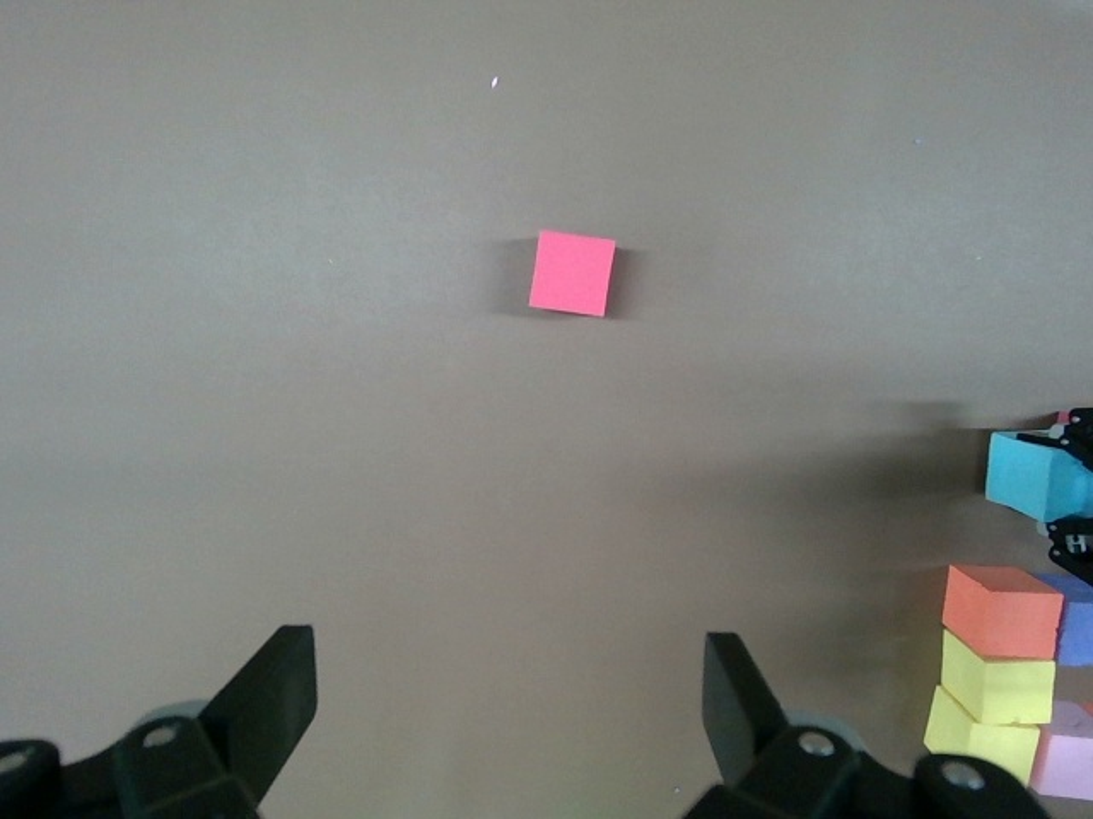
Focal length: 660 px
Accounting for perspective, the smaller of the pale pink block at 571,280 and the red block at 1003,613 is the pale pink block.
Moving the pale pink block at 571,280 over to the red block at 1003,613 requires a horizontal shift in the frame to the right.
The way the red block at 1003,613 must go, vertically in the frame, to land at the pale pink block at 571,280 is up.
